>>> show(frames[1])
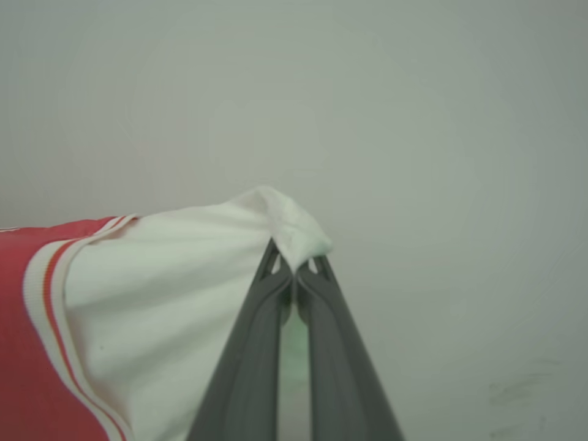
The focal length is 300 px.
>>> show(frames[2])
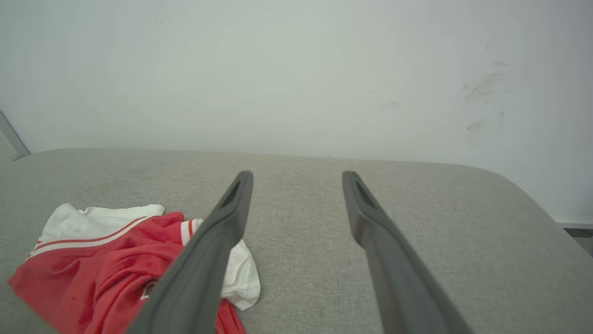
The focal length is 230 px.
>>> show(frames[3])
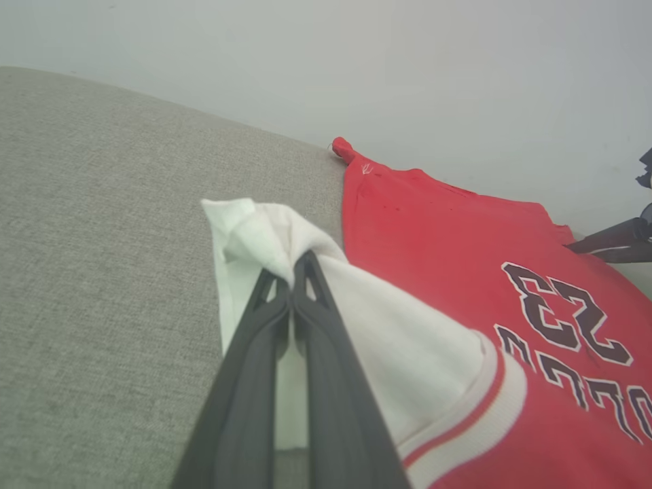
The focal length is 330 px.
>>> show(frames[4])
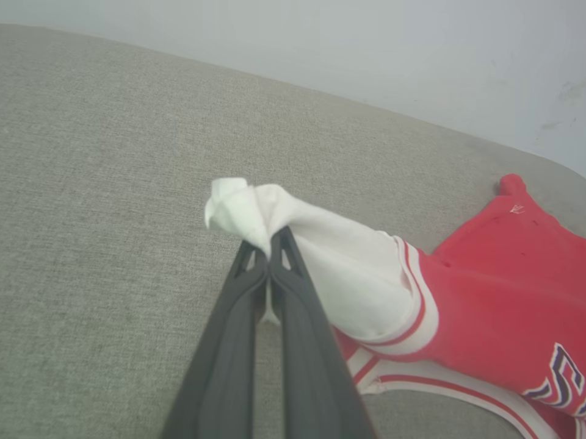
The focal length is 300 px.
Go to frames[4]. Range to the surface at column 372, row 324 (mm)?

124 mm

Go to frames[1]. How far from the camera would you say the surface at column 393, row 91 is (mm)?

267 mm

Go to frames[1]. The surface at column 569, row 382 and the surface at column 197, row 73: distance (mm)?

622 mm

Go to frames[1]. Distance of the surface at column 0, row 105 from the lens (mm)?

257 mm

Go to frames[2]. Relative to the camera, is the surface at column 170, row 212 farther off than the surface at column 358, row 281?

yes

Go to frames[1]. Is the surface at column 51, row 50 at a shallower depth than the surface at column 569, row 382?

yes

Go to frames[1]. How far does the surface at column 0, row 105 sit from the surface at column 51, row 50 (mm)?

74 mm

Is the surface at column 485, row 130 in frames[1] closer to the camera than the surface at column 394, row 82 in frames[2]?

yes

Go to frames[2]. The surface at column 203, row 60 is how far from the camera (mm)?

540 mm

